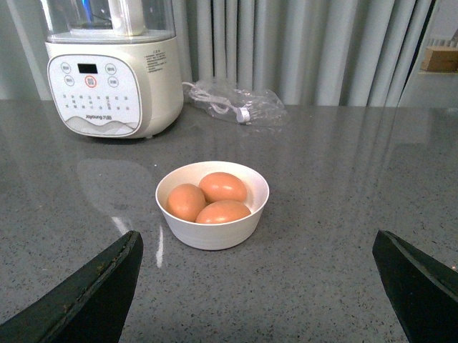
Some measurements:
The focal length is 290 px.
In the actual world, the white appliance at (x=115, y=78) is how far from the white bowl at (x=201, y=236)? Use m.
0.302
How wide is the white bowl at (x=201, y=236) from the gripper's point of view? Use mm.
109
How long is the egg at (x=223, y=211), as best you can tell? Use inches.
1.9
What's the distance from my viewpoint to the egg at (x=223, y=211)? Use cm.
27.3
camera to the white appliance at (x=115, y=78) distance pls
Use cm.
43.1
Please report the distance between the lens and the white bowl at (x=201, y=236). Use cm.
26.4
